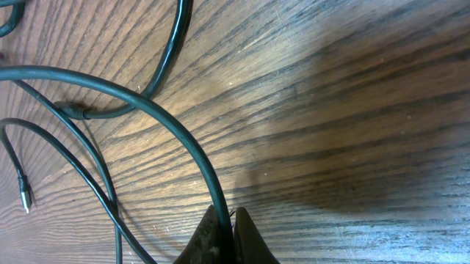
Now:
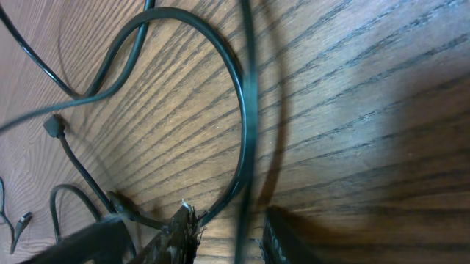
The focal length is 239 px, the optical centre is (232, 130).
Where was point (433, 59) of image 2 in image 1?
out of view
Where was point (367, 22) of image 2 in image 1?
out of view
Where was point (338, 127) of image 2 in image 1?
out of view
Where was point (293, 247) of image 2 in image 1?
on the gripper
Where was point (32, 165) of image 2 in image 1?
out of view
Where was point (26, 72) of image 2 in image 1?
out of view
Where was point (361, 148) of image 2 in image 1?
out of view
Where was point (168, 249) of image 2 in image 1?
on the gripper
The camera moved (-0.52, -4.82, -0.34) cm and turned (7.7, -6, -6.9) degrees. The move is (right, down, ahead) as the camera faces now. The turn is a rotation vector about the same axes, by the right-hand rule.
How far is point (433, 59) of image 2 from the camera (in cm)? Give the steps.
Match in image 1: out of view, so can't triangulate
Estimated depth ≈ 6.1 cm
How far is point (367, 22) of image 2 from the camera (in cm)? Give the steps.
Match in image 1: out of view, so can't triangulate
Estimated depth ≈ 6.8 cm
